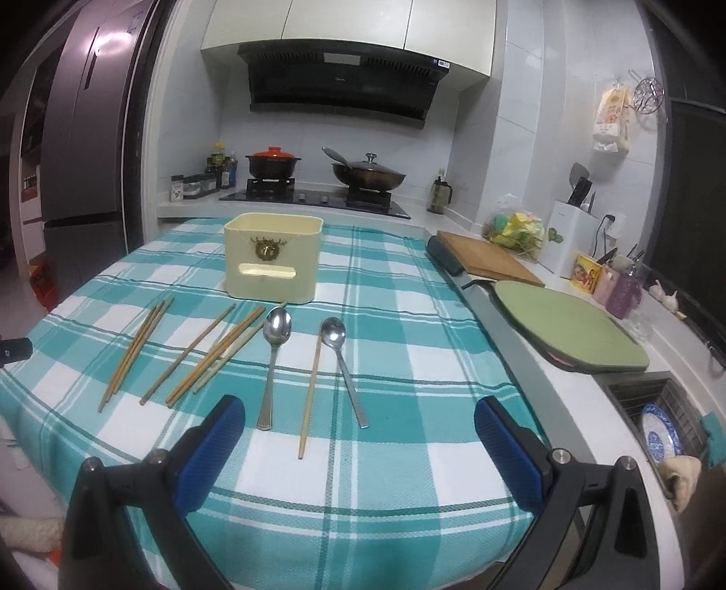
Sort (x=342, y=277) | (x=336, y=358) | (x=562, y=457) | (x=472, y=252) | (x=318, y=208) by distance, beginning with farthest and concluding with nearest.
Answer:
(x=318, y=208) → (x=472, y=252) → (x=342, y=277) → (x=336, y=358) → (x=562, y=457)

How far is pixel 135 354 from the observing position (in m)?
0.283

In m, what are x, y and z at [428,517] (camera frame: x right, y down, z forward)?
(0.060, 0.175, 0.188)

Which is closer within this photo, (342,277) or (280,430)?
(280,430)

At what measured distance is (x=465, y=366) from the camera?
0.385m

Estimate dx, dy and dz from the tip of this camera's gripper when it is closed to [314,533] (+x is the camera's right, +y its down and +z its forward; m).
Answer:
(-0.036, 0.136, 0.037)

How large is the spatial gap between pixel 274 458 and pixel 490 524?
0.211 meters

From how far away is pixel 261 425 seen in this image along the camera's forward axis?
252 millimetres

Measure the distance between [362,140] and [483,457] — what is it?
1451 mm

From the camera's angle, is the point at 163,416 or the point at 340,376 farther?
the point at 340,376

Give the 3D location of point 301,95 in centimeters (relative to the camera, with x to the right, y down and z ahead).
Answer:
(-27.4, -103.7, 100.9)

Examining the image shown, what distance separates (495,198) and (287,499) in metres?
1.130

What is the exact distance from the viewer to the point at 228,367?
0.314 metres

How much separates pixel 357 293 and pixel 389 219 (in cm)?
50.4

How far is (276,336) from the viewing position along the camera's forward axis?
36.8cm

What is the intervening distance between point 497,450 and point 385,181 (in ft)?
3.633

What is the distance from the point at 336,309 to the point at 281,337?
0.129m

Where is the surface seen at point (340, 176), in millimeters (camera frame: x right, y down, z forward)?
(-73, -568, 1057)

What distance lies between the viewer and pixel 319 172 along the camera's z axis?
4.366ft

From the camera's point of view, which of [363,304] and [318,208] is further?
[318,208]

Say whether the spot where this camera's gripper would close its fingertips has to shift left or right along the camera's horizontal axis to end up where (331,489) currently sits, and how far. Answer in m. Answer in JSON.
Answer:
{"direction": "left", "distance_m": 0.024}

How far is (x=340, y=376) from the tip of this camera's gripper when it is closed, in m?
0.212

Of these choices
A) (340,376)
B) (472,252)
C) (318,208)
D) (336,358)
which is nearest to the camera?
(340,376)

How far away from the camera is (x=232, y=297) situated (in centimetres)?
45.6

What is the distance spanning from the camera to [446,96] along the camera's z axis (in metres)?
1.102

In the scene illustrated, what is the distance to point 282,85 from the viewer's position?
938mm

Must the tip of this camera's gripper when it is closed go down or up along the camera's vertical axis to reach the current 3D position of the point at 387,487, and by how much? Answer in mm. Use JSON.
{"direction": "down", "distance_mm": 119}
